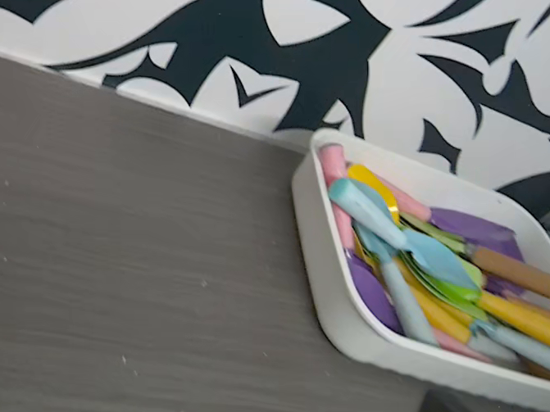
Is the camera closer to the point at (x=393, y=268) than to the point at (x=303, y=388)?
nope
Which one is more distant from the lens: the point at (x=167, y=297) or the point at (x=312, y=235)?
point at (x=312, y=235)
Which sits closer to the camera, the point at (x=541, y=43) or the point at (x=120, y=53), in this frame?
point at (x=120, y=53)
What's the distance to the point at (x=251, y=282) from the camera position in mm? Leave out the unit.
567
Give an estimate of the distance between the point at (x=393, y=268) and the point at (x=303, y=388). Report lengths in mm. Leave out the unit.
171
